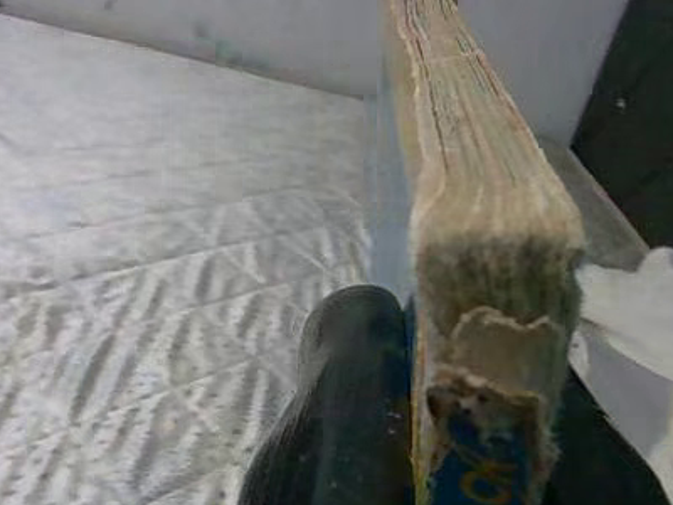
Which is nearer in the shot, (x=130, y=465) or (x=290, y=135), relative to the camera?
(x=130, y=465)

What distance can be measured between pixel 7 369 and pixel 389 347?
0.611 m

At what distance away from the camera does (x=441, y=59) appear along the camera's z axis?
4.25 inches

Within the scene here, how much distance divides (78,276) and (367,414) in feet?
2.400

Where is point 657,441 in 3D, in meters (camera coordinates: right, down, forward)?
(0.275, 0.163, 0.560)

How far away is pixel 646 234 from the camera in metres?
1.165

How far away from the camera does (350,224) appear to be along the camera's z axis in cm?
98.5

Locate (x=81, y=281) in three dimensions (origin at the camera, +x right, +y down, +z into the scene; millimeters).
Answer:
(-269, 32, 739)

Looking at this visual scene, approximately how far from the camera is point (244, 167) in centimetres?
107.2

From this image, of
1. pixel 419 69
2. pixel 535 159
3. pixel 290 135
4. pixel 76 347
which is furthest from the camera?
pixel 290 135

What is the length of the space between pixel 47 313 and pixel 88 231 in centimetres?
16.6

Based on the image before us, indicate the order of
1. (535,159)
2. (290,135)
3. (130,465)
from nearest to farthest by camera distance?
(535,159) < (130,465) < (290,135)

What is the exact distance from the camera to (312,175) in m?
1.096

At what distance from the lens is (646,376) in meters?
0.622

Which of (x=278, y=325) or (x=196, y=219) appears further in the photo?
(x=196, y=219)

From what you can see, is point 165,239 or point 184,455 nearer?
point 184,455

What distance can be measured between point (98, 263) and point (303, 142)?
52.9 centimetres

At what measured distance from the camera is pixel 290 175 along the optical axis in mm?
1078

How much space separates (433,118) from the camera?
0.083 metres

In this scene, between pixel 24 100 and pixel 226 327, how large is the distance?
0.611m

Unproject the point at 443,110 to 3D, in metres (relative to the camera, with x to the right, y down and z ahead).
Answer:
(0.014, -0.018, 0.086)

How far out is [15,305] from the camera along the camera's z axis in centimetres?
68.3

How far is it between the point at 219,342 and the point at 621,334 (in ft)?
1.360
